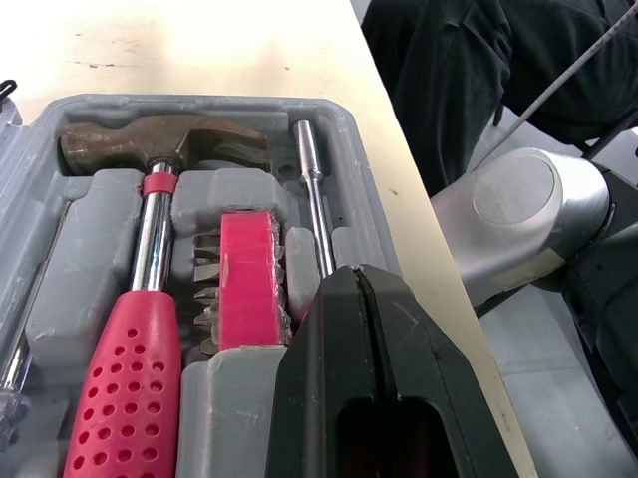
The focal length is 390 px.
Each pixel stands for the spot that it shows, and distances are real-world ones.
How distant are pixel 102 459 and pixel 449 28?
29.06 inches

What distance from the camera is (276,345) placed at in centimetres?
9.7

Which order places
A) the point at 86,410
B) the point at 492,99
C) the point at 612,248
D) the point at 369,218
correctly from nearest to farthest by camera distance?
the point at 86,410 → the point at 369,218 → the point at 612,248 → the point at 492,99

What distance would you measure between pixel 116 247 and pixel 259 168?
0.185 ft

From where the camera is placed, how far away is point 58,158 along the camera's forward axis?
13.7 cm

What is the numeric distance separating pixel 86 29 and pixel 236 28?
83mm

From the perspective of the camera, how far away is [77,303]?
10.3 centimetres

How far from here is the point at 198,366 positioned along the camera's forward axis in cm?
9.4

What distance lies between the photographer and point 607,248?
21.5 cm

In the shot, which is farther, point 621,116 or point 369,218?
point 621,116

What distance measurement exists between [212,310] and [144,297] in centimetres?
1.9

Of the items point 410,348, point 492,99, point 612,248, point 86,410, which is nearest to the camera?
point 410,348

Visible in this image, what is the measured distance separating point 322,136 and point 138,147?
2.66 inches

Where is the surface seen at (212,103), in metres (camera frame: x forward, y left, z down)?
(0.152, 0.043, -0.054)

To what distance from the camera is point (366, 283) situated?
88 millimetres

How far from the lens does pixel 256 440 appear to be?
0.083 meters

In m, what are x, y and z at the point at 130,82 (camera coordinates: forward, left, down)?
(0.188, 0.093, -0.077)

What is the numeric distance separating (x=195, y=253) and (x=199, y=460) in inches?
2.28

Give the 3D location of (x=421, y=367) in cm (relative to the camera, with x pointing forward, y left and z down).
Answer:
(6.2, -1.6, 2.0)

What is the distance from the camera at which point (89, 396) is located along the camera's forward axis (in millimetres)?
88

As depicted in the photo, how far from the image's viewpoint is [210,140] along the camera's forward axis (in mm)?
143

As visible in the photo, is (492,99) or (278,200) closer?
(278,200)

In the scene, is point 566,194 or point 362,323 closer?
point 362,323
